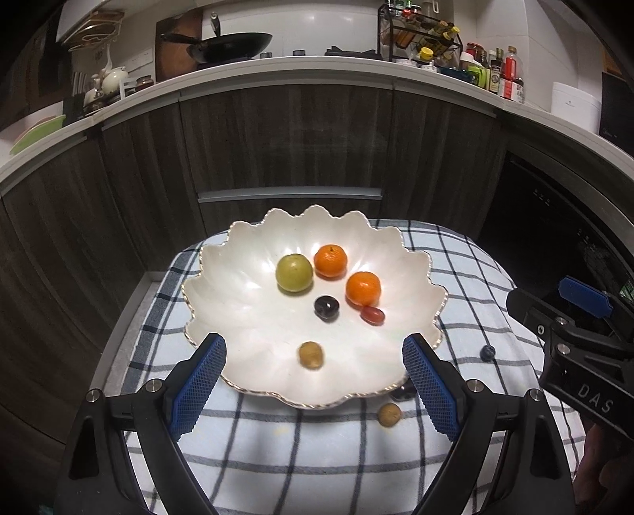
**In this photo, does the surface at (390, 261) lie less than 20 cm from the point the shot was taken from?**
no

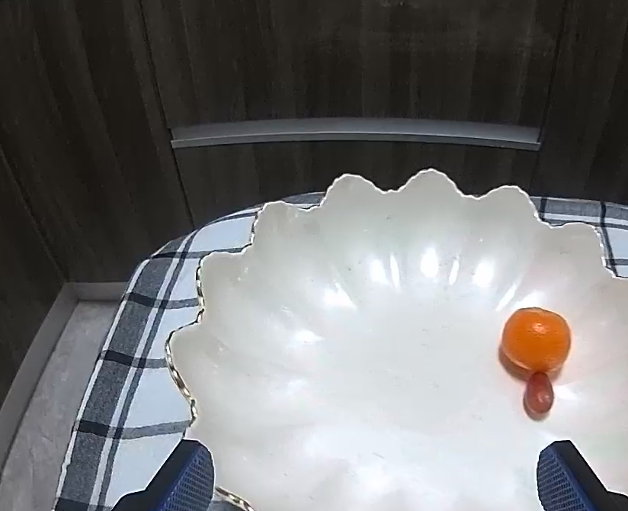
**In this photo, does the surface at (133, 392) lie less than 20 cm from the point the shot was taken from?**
no

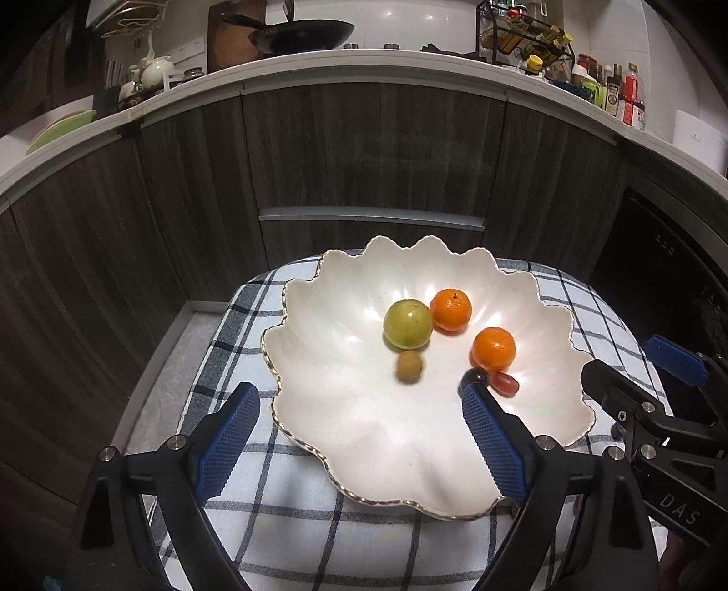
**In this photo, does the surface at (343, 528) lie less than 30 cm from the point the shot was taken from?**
yes

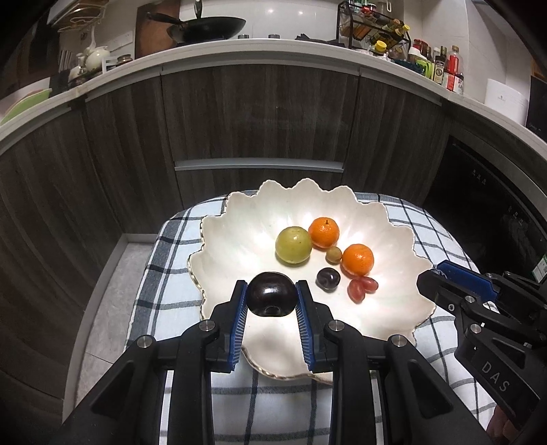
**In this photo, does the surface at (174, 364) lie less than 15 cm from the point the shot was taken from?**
yes

